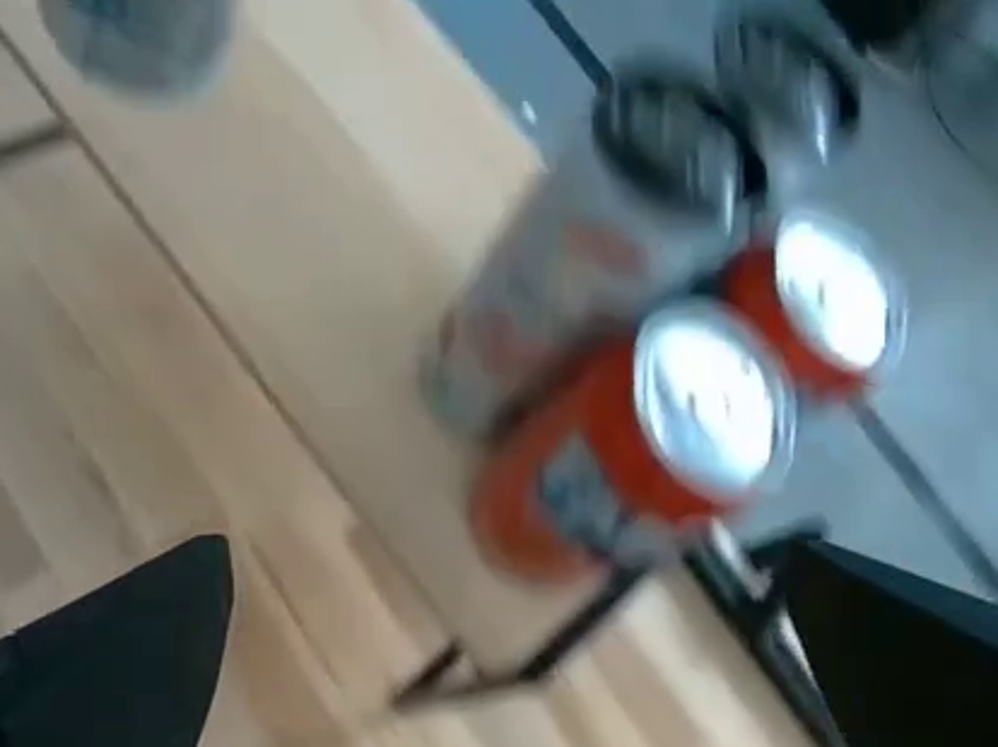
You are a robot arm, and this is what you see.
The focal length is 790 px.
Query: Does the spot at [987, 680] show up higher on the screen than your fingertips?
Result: no
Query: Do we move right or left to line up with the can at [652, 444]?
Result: right
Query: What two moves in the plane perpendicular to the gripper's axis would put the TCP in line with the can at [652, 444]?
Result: right by 4.2 cm and down by 2.1 cm
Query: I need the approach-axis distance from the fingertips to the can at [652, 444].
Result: 10.1 cm
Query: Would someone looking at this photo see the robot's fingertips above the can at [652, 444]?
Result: no
